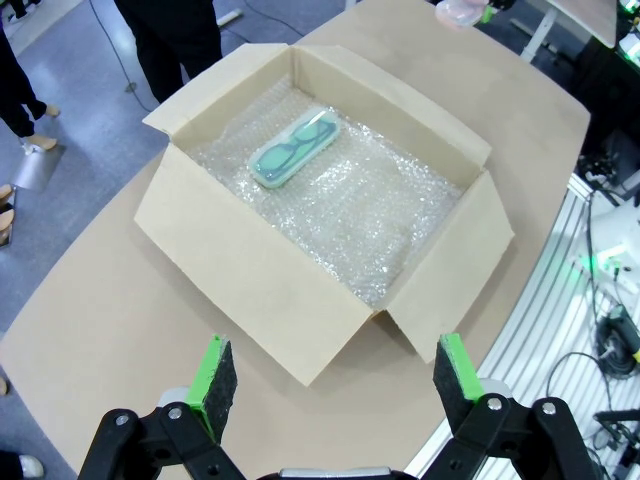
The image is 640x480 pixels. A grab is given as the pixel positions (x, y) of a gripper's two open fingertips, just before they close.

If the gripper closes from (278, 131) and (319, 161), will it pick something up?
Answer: Yes

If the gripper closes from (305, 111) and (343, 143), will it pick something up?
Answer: No

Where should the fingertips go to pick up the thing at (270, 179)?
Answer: [[275, 132], [316, 165]]

